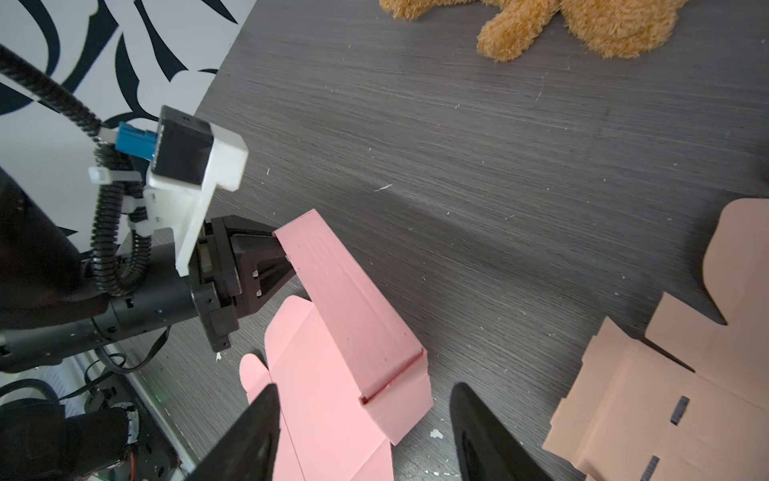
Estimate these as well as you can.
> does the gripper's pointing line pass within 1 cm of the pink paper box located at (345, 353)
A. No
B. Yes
A
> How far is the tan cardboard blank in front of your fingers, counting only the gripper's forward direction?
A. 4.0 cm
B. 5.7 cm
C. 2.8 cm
B
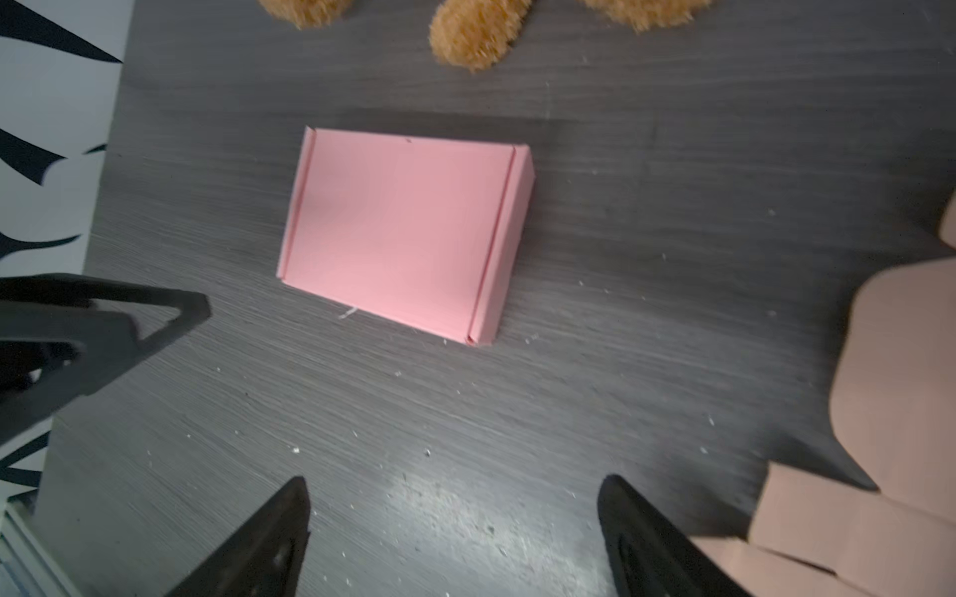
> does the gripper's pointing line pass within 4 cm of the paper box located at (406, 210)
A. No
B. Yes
A
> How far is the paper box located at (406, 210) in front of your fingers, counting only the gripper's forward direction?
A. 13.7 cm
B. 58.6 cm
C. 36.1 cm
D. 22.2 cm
A
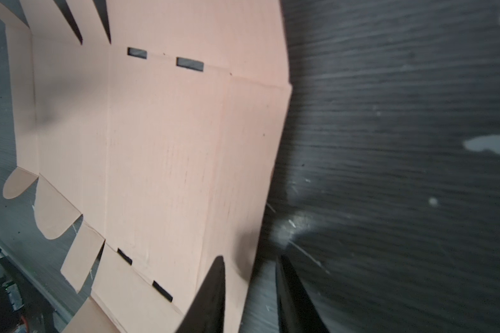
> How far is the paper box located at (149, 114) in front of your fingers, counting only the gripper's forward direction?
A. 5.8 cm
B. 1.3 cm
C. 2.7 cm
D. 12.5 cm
A
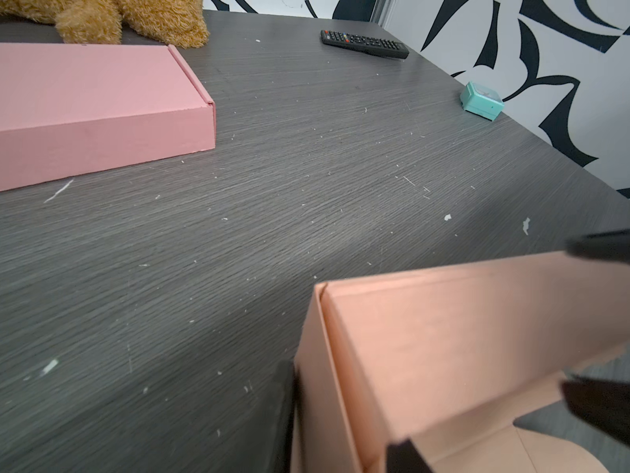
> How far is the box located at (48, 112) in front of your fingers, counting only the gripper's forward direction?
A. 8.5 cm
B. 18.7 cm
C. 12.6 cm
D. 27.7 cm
C
